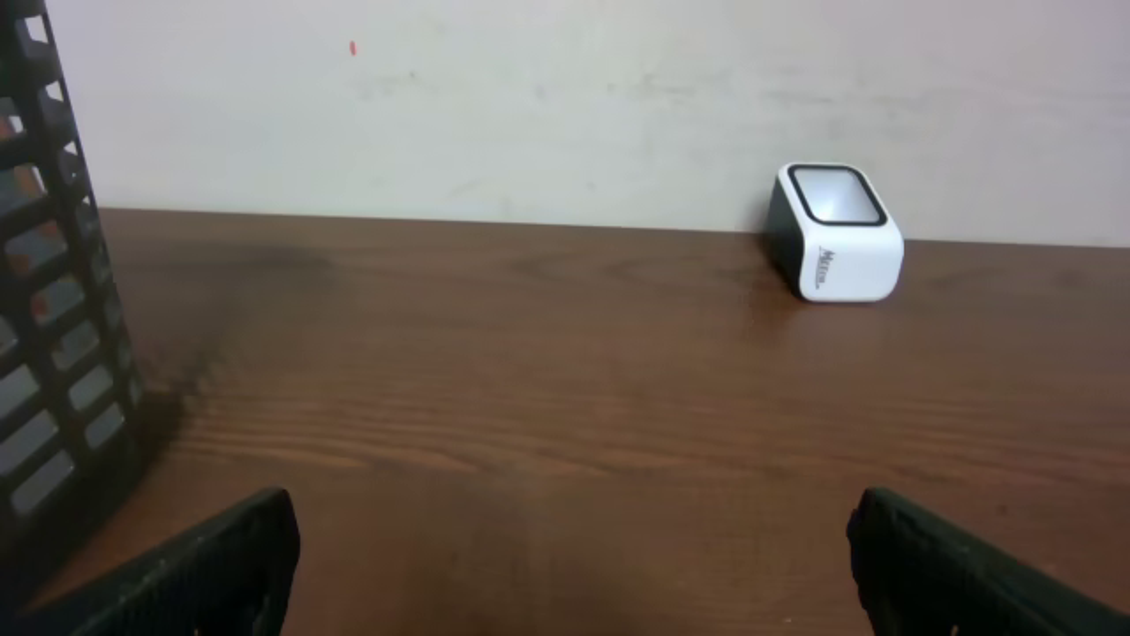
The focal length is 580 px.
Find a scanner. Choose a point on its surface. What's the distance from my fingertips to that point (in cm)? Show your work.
Where the fingertips would meet: pixel (564, 522), depth ~ 9.5 cm
Scanner: pixel (836, 230), depth ~ 47.5 cm
Forward = object depth - fingertip depth = 47.5 - 9.5 = 38.0 cm
Right of the fingertips ~ 22.2 cm
Down from the fingertips ~ -10.8 cm
Distance = sqrt(forward**2 + right**2 + down**2) = sqrt(38.0**2 + 22.2**2 + (-10.8)**2) = 45.3 cm
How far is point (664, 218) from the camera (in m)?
0.62
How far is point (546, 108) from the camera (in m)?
0.56
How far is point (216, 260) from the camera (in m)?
0.53
